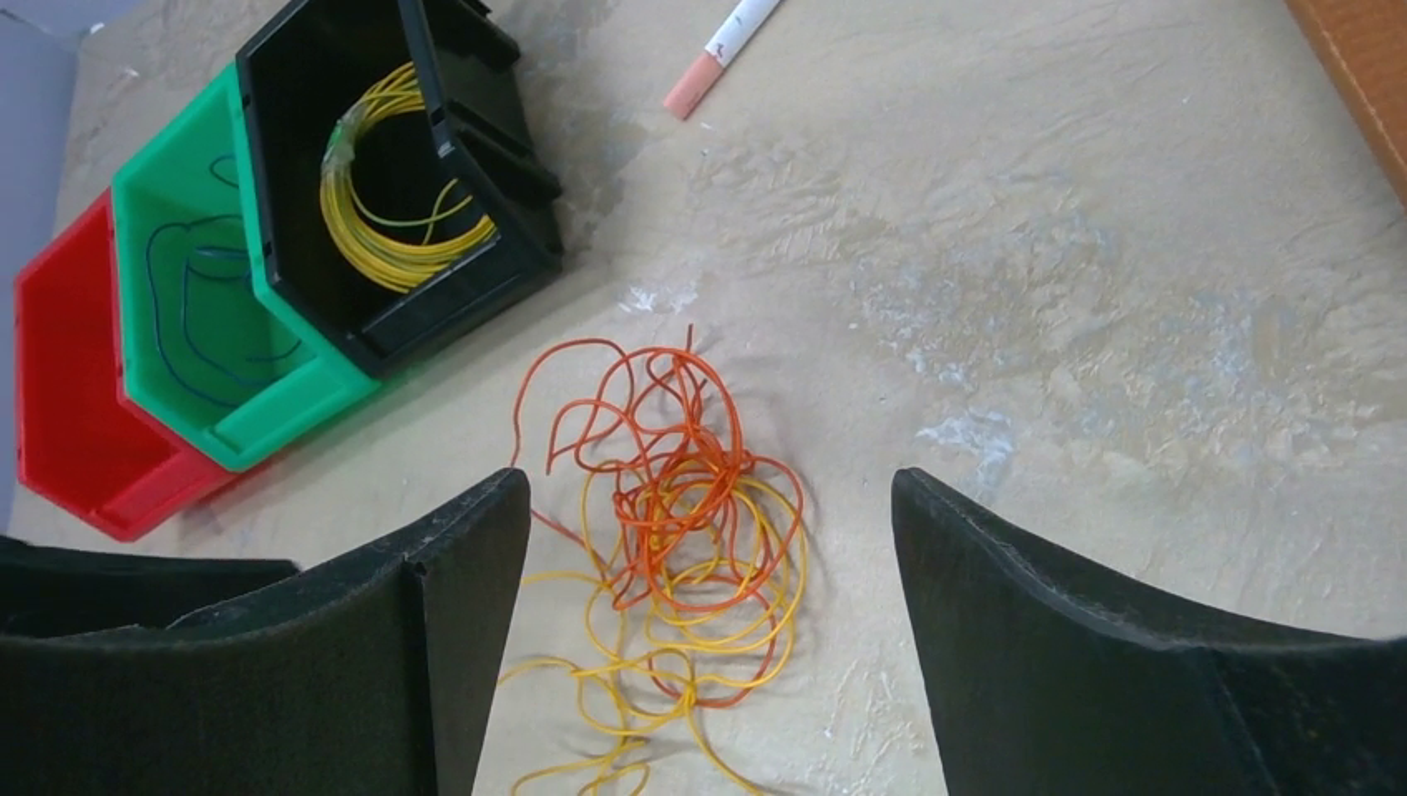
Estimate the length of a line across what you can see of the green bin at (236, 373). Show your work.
True size ≈ 18.6 cm
Edge pixels: (142, 147), (279, 446)
Apparent size = √((279 − 142)² + (446 − 147)²) = 329 px
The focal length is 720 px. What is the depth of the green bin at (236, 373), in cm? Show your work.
Distance from the camera = focal length × true size ÷ apparent size = 720 × 18.6 ÷ 329 = 40.7 cm
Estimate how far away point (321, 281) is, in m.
0.340
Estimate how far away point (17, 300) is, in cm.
44.9
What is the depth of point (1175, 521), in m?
0.223
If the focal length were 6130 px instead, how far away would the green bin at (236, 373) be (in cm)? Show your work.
Distance from the camera = focal length × true size ÷ apparent size = 6130 × 18.6 ÷ 329 = 346.6 cm
